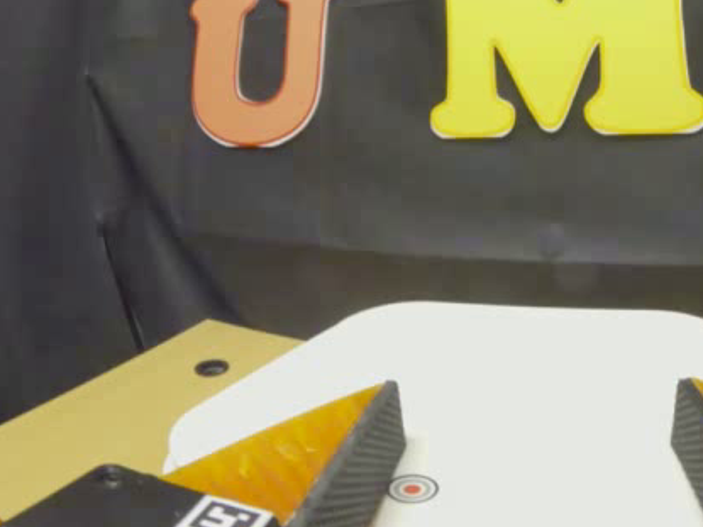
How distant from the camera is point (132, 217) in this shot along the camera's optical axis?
3.239 feet

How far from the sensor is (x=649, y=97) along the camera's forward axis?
1.648ft

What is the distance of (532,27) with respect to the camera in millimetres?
550

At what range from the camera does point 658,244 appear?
549 mm

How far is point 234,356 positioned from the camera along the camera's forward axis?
81.5 cm

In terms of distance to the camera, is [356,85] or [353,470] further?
[356,85]

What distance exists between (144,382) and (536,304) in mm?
579

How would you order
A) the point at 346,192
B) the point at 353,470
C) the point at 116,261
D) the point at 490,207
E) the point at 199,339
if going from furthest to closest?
the point at 116,261
the point at 199,339
the point at 346,192
the point at 490,207
the point at 353,470

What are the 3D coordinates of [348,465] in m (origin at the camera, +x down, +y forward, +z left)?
(0.054, 0.120, 0.005)

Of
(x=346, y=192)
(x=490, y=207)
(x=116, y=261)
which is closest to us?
(x=490, y=207)

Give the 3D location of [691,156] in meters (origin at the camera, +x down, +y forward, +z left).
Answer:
(-0.127, 0.495, -0.373)

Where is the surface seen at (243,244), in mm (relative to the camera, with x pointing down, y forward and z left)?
(-29, 904, 185)

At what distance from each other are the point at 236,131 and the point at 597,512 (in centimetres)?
83.0

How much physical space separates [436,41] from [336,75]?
16.2 centimetres

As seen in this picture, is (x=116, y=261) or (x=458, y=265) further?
(x=116, y=261)

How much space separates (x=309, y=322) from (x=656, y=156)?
1.977 feet

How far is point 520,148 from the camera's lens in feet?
2.024

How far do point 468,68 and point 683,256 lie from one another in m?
0.375

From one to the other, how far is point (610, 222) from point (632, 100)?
0.169m

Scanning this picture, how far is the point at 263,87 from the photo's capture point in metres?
0.797

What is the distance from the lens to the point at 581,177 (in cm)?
58.4

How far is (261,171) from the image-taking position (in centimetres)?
84.2

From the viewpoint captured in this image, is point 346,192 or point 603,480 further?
point 346,192
